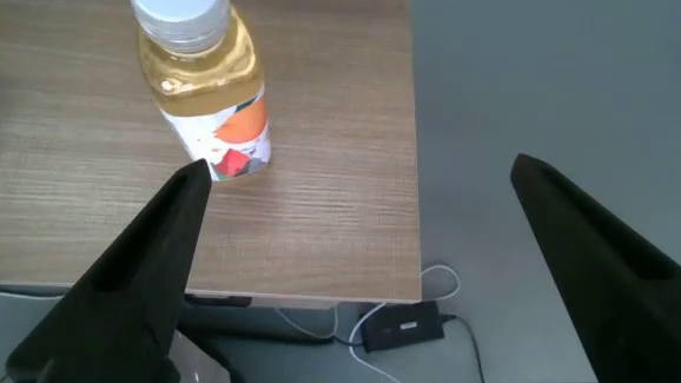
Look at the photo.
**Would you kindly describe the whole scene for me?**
The camera looks down at a wood-grain tabletop, where a clear bottle of golden liquid with a pale cap and a colourful label stands near the upper left. Beyond the table's edge is a plain grey floor, with a black box-shaped adapter and some cables lying on it. Two dark gripper fingers reach in from the left and right sides.

**The surface at (225,113) or the surface at (293,81): which one is nearer the camera? Format: JSON**
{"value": "surface at (225,113)"}

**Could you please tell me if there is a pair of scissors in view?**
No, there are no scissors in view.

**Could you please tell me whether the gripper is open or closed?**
The gripper is open, with its two dark fingers spread wide apart.

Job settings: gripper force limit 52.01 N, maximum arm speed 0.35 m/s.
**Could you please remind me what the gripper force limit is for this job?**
52.01 N

